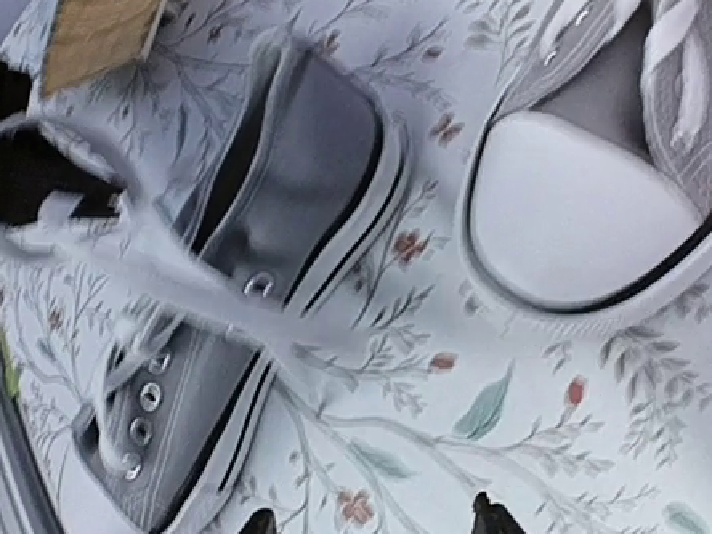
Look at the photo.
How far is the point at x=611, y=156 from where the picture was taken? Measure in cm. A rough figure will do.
Around 14 centimeters.

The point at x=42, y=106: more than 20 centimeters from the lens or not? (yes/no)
Yes

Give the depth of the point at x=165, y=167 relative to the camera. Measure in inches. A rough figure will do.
Close to 11 inches.

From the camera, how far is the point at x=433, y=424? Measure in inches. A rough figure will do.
The camera is 8 inches from the point at x=433, y=424.

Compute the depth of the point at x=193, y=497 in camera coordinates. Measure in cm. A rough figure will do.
Close to 21 centimeters.

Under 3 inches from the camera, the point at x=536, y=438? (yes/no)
No

